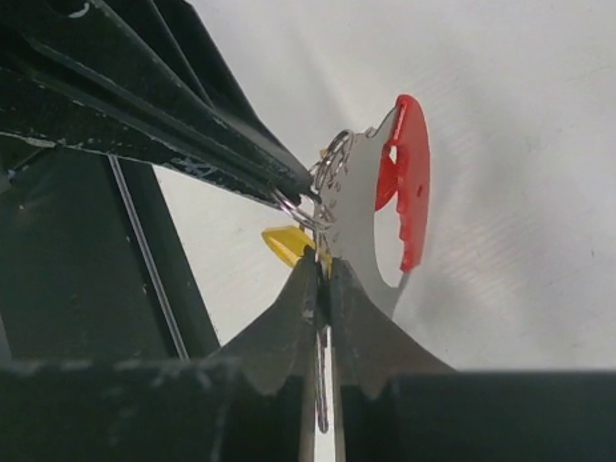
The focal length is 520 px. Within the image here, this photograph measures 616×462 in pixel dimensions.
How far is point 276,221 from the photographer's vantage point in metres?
0.335

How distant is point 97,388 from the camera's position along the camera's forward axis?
0.106ft

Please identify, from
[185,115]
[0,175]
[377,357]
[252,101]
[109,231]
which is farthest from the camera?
[0,175]

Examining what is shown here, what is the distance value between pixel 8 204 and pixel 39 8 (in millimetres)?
361

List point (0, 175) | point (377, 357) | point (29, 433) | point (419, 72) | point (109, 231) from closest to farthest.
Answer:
point (29, 433) → point (377, 357) → point (419, 72) → point (109, 231) → point (0, 175)

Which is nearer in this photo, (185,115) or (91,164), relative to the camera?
(185,115)

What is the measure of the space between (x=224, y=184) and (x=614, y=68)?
0.795ft

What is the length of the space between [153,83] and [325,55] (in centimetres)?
23.0

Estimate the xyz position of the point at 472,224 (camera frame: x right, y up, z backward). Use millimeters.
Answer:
(94, 4, -290)

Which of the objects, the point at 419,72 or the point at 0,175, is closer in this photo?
the point at 419,72

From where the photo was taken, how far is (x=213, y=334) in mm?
345

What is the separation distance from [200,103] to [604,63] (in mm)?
247

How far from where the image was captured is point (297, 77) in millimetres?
339

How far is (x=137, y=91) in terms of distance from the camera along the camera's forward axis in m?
0.123

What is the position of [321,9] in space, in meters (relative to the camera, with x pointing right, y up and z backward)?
(0.009, 0.148, -0.337)

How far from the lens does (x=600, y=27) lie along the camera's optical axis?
275 mm

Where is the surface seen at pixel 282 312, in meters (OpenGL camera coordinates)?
(-0.005, -0.016, -0.101)

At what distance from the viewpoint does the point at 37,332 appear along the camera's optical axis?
1.288 feet

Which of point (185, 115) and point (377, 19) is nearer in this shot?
point (185, 115)

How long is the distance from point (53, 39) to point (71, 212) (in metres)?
0.311

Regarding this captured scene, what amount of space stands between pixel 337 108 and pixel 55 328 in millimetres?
261

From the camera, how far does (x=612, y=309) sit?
0.262 m

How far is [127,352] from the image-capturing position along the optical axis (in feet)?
1.193
